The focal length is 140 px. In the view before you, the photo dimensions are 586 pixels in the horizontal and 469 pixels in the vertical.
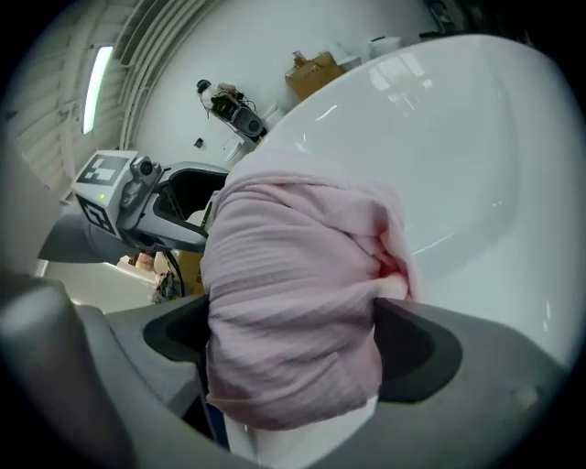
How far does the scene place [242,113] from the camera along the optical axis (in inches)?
58.26

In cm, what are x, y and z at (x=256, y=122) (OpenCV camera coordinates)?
(-45.7, -153.1, 161.7)

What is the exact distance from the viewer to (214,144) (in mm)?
2320

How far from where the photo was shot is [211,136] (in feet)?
7.145

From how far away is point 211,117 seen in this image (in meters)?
1.903

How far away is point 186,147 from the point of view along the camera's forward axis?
224.5 cm

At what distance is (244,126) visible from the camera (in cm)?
164.4

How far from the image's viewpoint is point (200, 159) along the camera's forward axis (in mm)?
2525

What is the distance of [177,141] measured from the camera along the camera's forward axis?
2.084 m

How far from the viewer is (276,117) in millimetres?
1575
